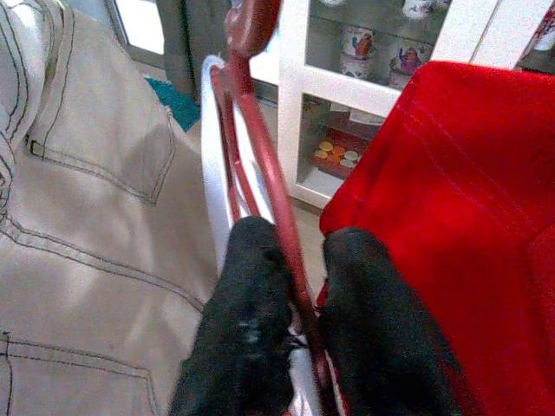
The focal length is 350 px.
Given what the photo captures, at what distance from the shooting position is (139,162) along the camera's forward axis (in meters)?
0.262

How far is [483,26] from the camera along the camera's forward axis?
49.3 cm

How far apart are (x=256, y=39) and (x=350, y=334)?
0.226 ft

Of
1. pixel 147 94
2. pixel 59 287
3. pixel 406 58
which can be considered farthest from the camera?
pixel 406 58

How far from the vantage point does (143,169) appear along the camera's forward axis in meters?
0.266

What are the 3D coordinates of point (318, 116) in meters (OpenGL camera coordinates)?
(0.108, 0.229, -0.900)

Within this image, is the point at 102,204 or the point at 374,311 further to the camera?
the point at 102,204

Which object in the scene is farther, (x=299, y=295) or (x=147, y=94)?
(x=147, y=94)

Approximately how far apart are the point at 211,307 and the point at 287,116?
821 millimetres

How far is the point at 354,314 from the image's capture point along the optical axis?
2.64 inches

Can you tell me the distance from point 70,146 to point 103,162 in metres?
0.024

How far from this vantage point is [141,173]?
26.4cm

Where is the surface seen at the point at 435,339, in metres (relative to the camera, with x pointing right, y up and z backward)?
(0.028, -0.023, -0.061)

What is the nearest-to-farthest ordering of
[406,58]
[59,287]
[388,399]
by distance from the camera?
[388,399], [59,287], [406,58]

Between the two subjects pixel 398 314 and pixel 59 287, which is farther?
pixel 59 287

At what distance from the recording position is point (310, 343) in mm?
76

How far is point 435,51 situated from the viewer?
1.817 feet

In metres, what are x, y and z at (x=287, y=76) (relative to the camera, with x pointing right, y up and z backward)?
(0.024, 0.281, -0.762)

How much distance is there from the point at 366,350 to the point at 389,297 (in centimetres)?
1.1

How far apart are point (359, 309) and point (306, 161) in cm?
93.8

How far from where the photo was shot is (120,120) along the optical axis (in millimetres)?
249

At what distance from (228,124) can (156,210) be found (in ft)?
0.534

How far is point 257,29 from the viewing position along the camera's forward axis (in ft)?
0.268
